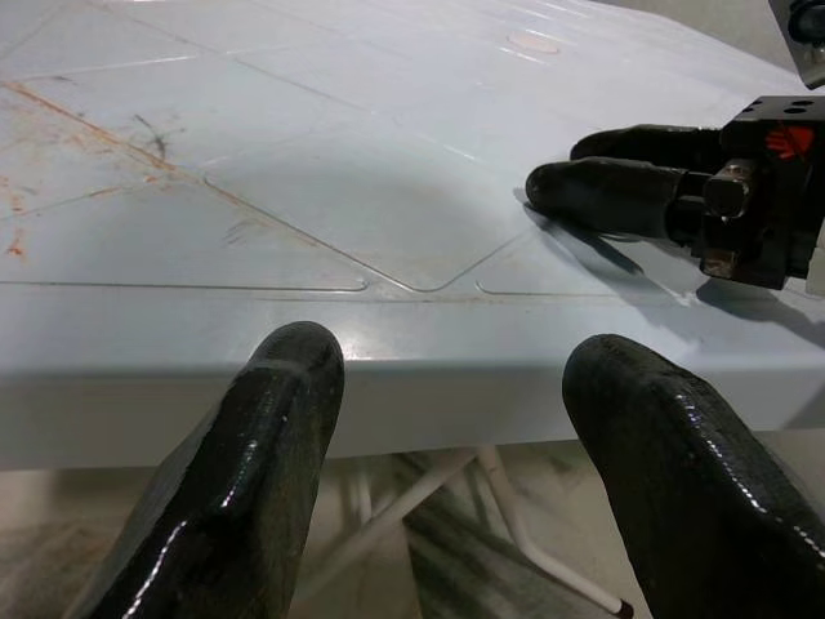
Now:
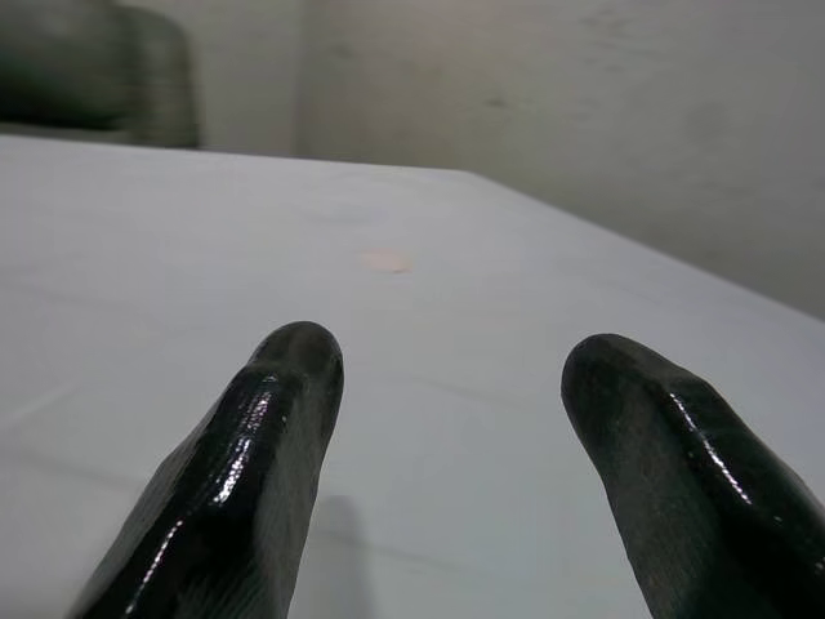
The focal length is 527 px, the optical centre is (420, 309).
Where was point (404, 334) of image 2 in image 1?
[524, 73]
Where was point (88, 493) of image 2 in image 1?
[279, 78]
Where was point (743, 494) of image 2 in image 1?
on the gripper
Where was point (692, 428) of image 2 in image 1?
on the gripper
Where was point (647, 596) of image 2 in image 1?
on the gripper
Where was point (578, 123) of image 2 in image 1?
out of view
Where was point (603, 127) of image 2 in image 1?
out of view
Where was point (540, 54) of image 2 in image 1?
out of view
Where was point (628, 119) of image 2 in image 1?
out of view
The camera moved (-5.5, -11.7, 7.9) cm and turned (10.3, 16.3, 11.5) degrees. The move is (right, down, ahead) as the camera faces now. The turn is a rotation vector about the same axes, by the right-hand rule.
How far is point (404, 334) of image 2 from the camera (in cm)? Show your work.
In image 1: (524, 73)
Lens distortion: small
With the camera's turn undone = (524, 73) rotated by (-10.3, -16.3, -11.5) degrees = (335, 180)
Parallax in y = 180 - 334 = -154 px
Pixels from centre = 180 - 309 = -129 px
Depth = (focal length × move down - pixels from centre × move ahead) / parallax = (527 × (-11.7) - (-129) × 7.9) / (-154) = (-6165.9 - (-1019.1)) / (-154) = -5146.8 / (-154) = 33.4 cm
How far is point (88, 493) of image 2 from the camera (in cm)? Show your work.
In image 1: (279, 78)
Lens distortion: small
With the camera's turn undone = (279, 78) rotated by (-10.3, -16.3, -11.5) degrees = (75, 211)
Parallax in y = 211 - 493 = -282 px
Pixels from centre = 211 - 309 = -98 px
Depth = (focal length × move down - pixels from centre × move ahead) / parallax = (527 × (-11.7) - (-98) × 7.9) / (-282) = (-6165.9 - (-774.2)) / (-282) = -5391.7 / (-282) = 19.1 cm
